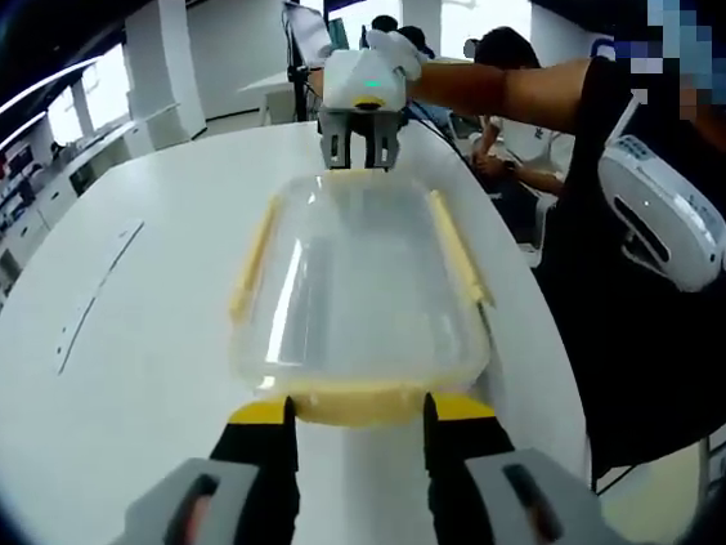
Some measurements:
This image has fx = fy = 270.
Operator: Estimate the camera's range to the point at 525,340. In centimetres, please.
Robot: 20.5
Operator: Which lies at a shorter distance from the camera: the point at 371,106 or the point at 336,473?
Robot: point at 336,473
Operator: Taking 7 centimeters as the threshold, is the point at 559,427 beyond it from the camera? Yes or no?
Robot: Yes
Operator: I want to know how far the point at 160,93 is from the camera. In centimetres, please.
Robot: 236.1
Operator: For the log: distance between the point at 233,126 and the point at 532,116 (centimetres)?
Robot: 413.5
